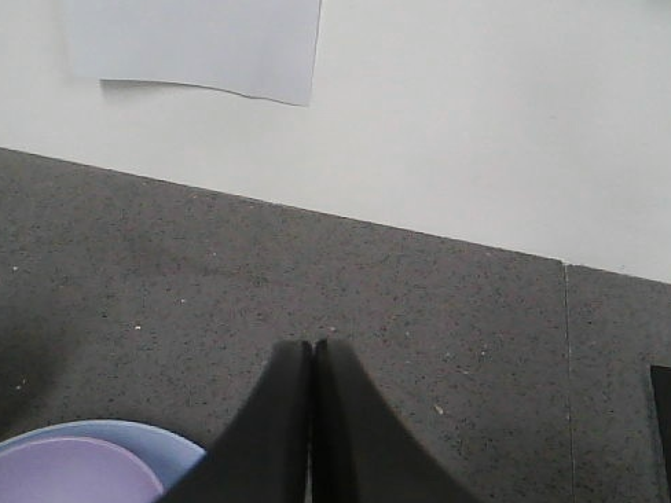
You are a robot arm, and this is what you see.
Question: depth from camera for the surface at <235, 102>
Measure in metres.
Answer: 0.595

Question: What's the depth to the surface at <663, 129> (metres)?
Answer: 0.516

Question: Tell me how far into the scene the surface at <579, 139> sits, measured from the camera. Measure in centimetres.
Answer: 53.6

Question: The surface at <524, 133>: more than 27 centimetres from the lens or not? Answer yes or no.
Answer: yes

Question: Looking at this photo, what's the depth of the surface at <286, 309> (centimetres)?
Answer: 55.2

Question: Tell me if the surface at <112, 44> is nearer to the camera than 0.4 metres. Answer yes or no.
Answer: no

